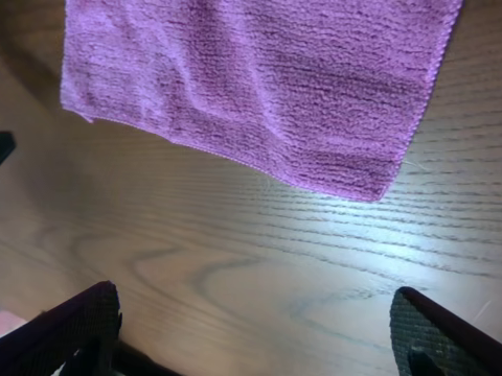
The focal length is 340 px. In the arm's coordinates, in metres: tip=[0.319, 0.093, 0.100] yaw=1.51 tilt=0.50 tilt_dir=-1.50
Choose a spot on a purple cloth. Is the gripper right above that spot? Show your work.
Purple cloth: pixel (282, 84)
Spot straight below the gripper: (351, 170)
Error right in the picture ~ -0.041 m
Error up in the picture ~ 0.041 m
Picture right, in the arm's axes = (cos(yaw), sin(yaw)) = (cos(1.51), sin(1.51)) = (0.061, 0.998)
Picture up, in the arm's axes = (-sin(yaw), cos(yaw)) = (-0.998, 0.061)
Move = error right * picture right + error up * picture up = -0.041 * (0.061, 0.998) + 0.041 * (-0.998, 0.061) = (-0.043, -0.038) m
New position = tip + move = (0.319, 0.093) + (-0.043, -0.038) = (0.276, 0.055) m
Distance to move = sqrt((-0.043)**2 + (-0.038)**2) = 0.057 m
Lined up (within 0.02 m)? 0.057 >= 0.02, so no
